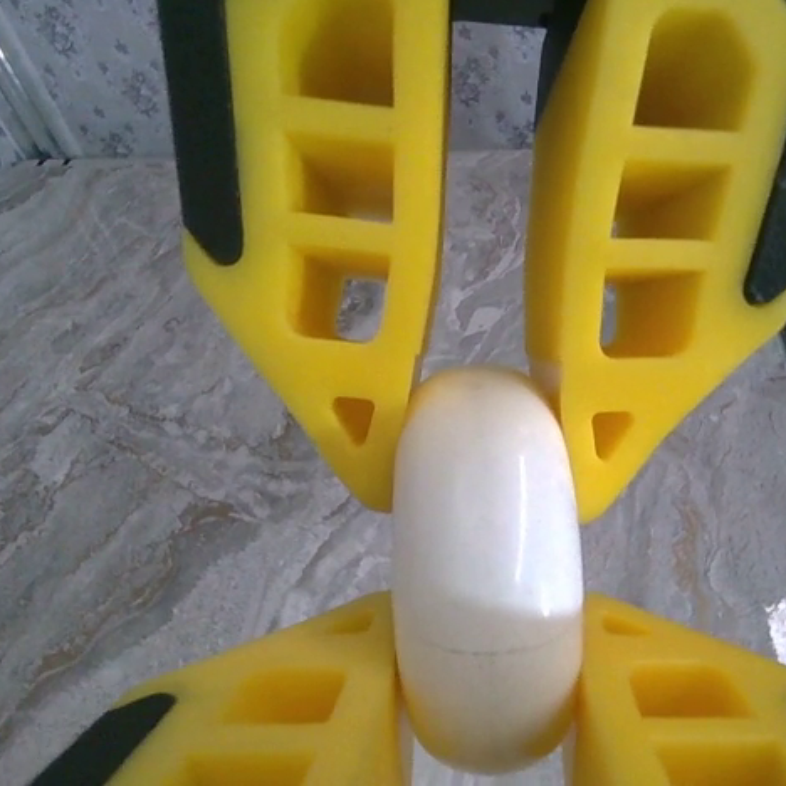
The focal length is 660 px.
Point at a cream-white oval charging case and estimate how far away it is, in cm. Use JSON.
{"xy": [487, 568], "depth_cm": 6.2}
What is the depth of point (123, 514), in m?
0.386
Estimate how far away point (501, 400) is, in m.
0.072
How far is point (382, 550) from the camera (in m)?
0.361
